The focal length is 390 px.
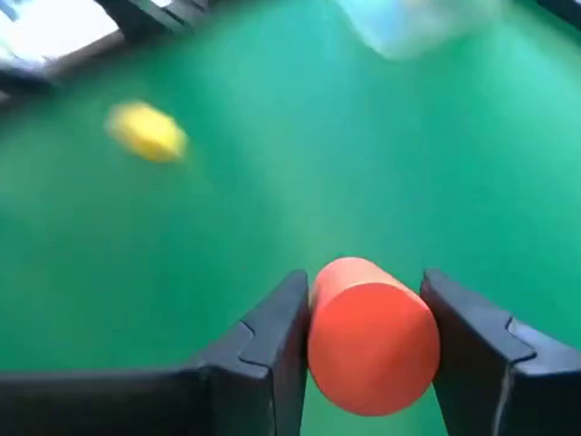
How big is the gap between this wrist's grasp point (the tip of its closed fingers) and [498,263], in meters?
0.129

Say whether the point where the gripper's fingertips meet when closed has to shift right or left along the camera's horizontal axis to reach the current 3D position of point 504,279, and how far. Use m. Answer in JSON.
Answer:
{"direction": "right", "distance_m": 0.091}

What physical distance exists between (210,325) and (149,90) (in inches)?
10.85

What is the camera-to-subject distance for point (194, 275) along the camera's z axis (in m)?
0.271

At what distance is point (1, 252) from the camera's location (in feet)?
1.177

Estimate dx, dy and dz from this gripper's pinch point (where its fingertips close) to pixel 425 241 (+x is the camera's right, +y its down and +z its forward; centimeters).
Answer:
(5.7, -0.5, 11.5)

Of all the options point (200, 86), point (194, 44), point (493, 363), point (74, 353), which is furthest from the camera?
point (194, 44)

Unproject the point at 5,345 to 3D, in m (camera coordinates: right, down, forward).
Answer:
(-0.202, 0.091, 0.299)

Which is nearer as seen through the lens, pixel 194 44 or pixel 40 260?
pixel 40 260

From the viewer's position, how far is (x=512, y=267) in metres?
0.197

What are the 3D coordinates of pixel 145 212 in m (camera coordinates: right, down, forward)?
(-0.113, -0.004, 0.321)

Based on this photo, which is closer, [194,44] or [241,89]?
[241,89]

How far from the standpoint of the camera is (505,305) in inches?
7.42

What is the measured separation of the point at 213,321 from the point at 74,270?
0.451ft

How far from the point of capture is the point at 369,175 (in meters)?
0.261

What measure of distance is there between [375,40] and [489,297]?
0.240 meters

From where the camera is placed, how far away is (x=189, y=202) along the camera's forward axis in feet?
1.013

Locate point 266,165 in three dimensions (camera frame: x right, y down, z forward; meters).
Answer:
(-0.017, -0.040, 0.300)

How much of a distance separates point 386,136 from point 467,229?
0.093m

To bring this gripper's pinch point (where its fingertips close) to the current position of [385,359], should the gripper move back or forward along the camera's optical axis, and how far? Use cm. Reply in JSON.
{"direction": "back", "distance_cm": 2.8}

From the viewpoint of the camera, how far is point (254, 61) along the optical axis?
1.239 ft

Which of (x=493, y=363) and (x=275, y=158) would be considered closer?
(x=493, y=363)

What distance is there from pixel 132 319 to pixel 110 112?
0.797ft

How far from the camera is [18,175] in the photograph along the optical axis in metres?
0.415

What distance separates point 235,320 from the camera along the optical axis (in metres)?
0.242

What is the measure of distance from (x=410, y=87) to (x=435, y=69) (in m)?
0.025

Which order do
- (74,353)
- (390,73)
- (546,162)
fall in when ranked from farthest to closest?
(390,73) > (74,353) > (546,162)
